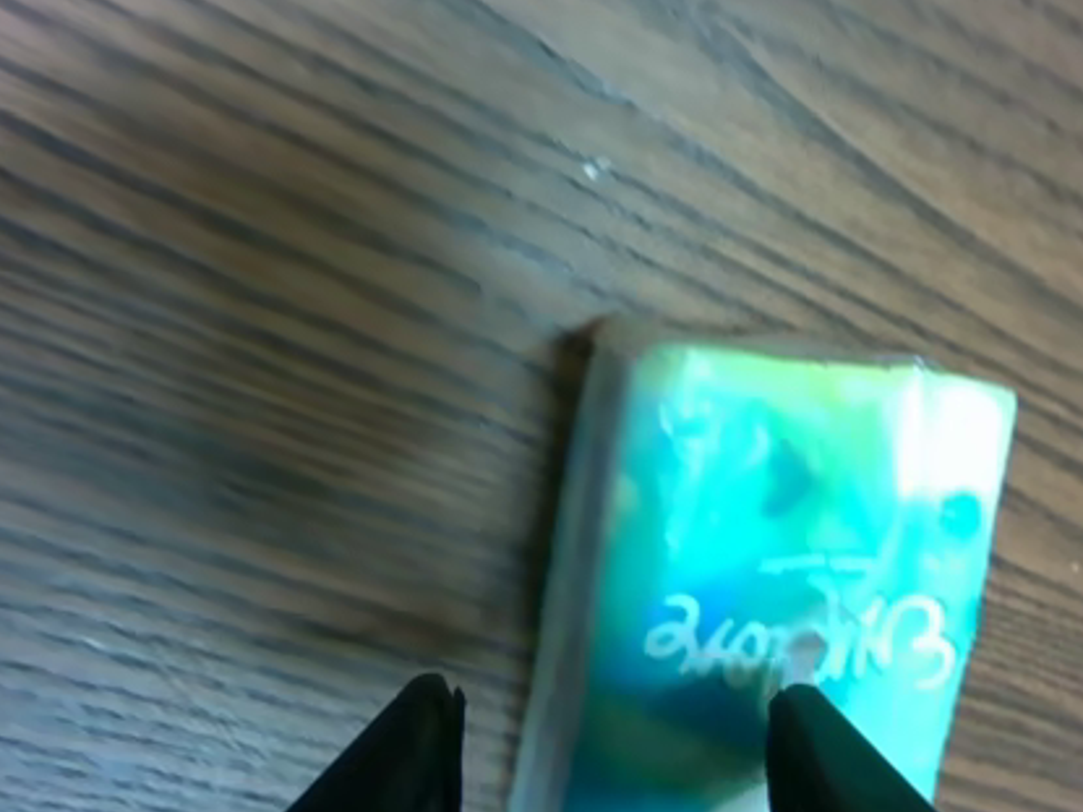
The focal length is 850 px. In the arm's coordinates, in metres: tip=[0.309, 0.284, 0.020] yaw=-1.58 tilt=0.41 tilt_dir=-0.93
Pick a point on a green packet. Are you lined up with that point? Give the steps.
Green packet: pixel (784, 471)
Spot straight below the gripper: (638, 724)
Error right in the picture ≈ 0.016 m
Error up in the picture ≈ 0.028 m
Picture right, in the arm's axes = (cos(yaw), sin(yaw)) = (cos(-1.58), sin(-1.58)) = (-0.009, -1.000)
Picture up, in the arm's axes = (-sin(yaw), cos(yaw)) = (1.000, -0.009)
Move = error right · picture right + error up · picture up = 0.016 · (-0.009, -1.000) + 0.028 · (1.000, -0.009) = (0.028, -0.016) m
Goal = tip + move = (0.309, 0.284) + (0.028, -0.016) = (0.337, 0.268) m
Length of the move = √(0.028² + (-0.016)²) = 0.032 m
Lined up (within 0.02 m)? 0.032 ≥ 0.02, so no
